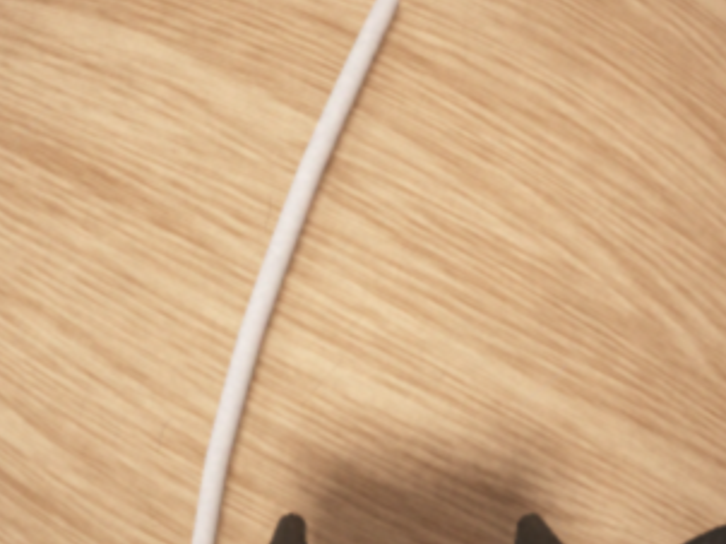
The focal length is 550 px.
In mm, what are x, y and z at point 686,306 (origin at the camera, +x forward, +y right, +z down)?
(131, 88, 6)

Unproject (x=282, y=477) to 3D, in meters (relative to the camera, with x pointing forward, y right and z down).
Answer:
(0.130, -0.020, 0.051)

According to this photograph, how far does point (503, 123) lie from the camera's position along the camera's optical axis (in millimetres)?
135

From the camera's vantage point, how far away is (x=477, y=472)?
0.422 ft

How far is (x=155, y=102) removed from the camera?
13.7cm

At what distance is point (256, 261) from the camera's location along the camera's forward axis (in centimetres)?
13.4

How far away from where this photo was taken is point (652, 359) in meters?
0.130

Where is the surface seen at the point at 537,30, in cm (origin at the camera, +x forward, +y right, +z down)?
(13.7, 4.7, -6.8)

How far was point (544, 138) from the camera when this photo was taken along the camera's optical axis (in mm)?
135

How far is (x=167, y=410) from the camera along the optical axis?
13.1cm

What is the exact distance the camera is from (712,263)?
131mm

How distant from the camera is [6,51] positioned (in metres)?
0.140
